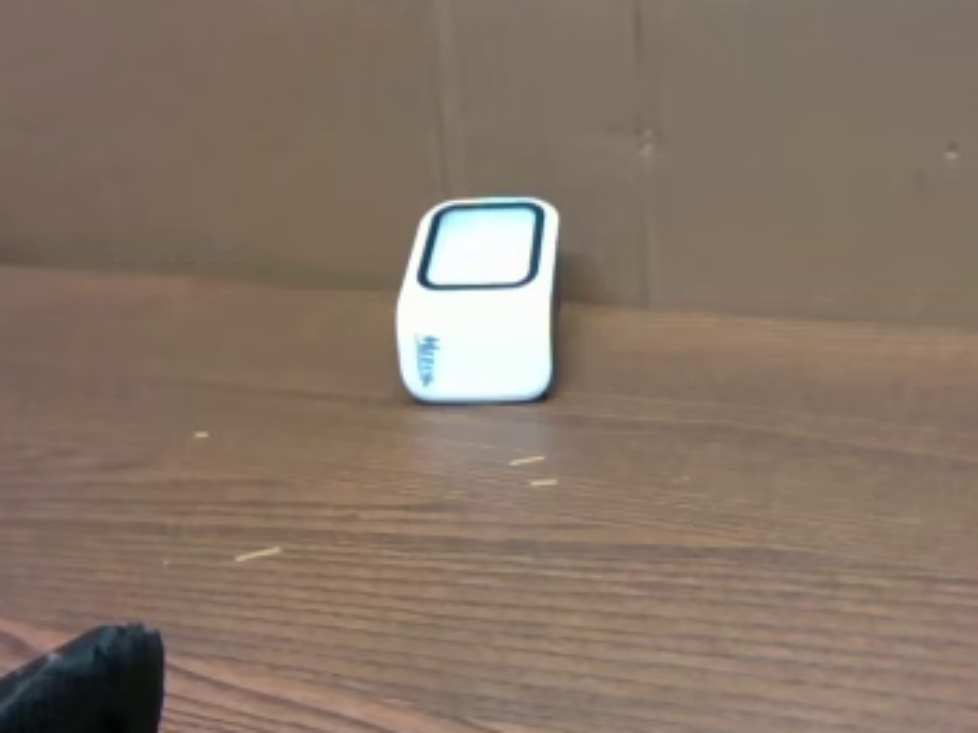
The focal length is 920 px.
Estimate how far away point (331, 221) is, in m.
0.721
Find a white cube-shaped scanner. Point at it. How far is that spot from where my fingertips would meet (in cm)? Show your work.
Where the fingertips would meet: pixel (592, 679), depth ~ 9.5 cm
White cube-shaped scanner: pixel (477, 322), depth ~ 51.9 cm
Forward = object depth - fingertip depth = 51.9 - 9.5 = 42.4 cm
Right of the fingertips ~ -6.6 cm
Down from the fingertips ~ -4.6 cm
Distance = sqrt(forward**2 + right**2 + down**2) = sqrt(42.4**2 + (-6.6)**2 + (-4.6)**2) = 43.2 cm
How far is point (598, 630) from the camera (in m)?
0.365
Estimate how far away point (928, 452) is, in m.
0.471
